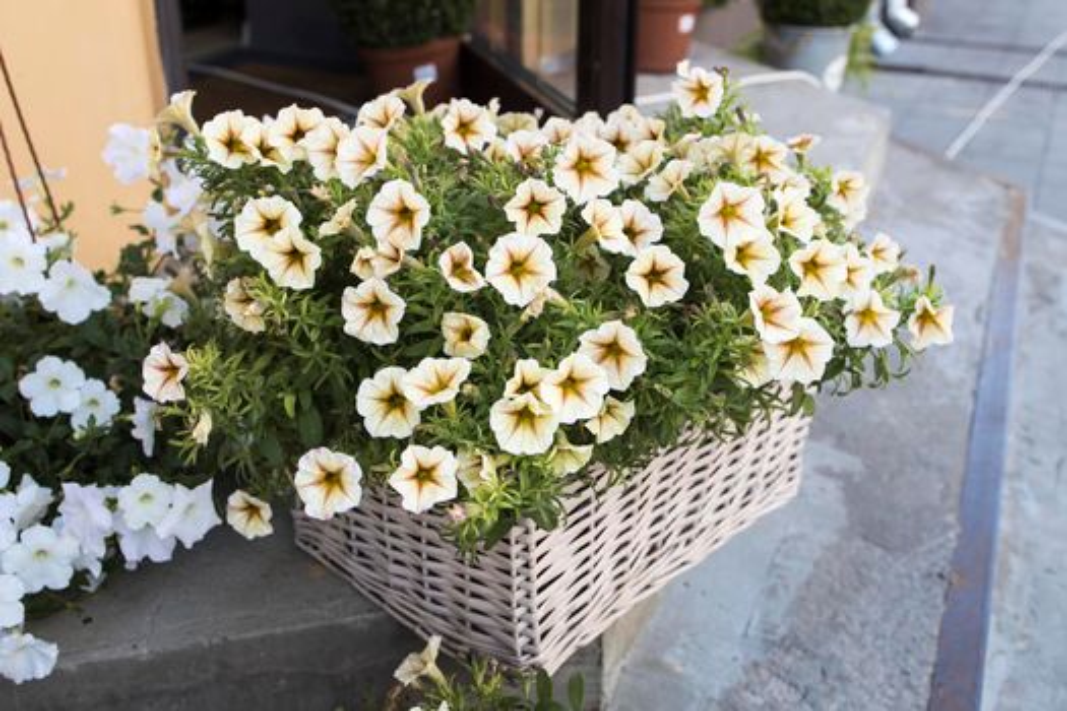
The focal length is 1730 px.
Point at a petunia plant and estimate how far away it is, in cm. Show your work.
Location: (519, 297)
Endpoints: (153, 352), (927, 279)
Size in the image = sqrt((927 - 153)**2 + (352 - 279)**2) = 777 px
Real size ~ 62.0 cm
Depth = focal length * real size / size in the image = 1730 * 62.0 / 777 = 138.0 cm
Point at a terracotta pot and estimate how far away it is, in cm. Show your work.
Location: (415, 68)
Endpoints: (364, 66), (458, 68)
Size in the image = sqrt((458 - 364)**2 + (68 - 66)**2) = 94 px
Real size ~ 17.8 cm
Depth = focal length * real size / size in the image = 1730 * 17.8 / 94 = 327.6 cm
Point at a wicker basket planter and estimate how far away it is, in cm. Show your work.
Location: (563, 559)
Endpoints: (360, 592), (795, 486)
Size in the image = sqrt((795 - 360)**2 + (592 - 486)**2) = 448 px
Real size ~ 38.4 cm
Depth = focal length * real size / size in the image = 1730 * 38.4 / 448 = 148.3 cm
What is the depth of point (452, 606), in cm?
146.7
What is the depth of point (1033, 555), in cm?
200.5
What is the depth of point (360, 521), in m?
1.50
